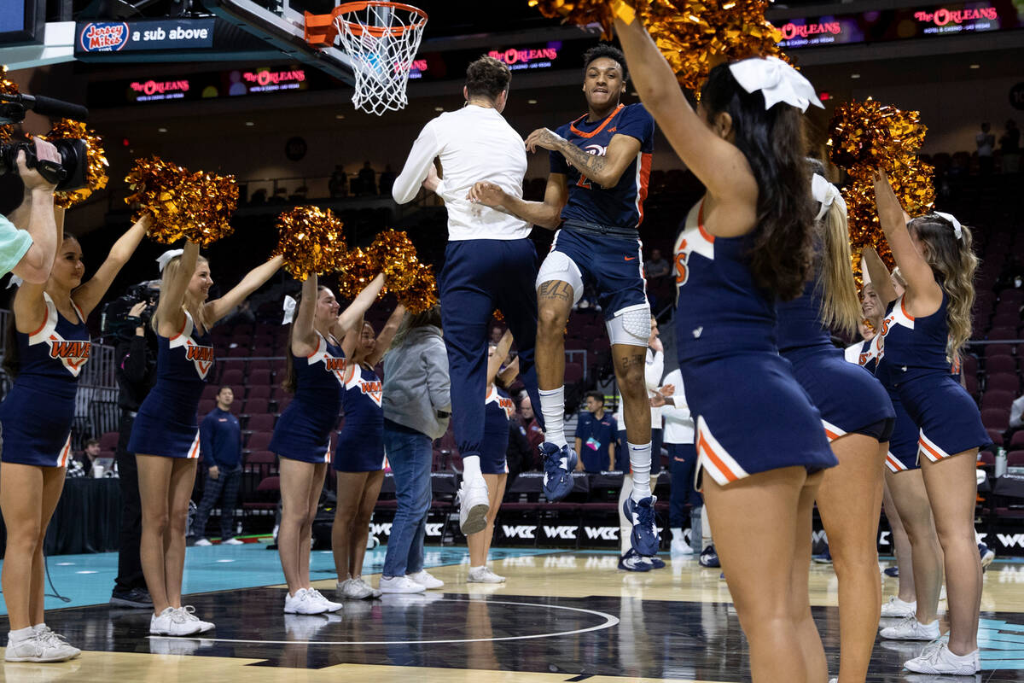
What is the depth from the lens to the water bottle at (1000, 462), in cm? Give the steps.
Edge pixels: (1001, 447), (1000, 476)
Actual size across the line of sight: about 31.3 cm
Size in pixels = sqrt((1001 - 1000)^2 + (476 - 447)^2) = 29 px
Focal length: about 1060 px
Depth = focal length * actual size / size in pixels = 1060 * 31.3 / 29 = 1144.1 cm
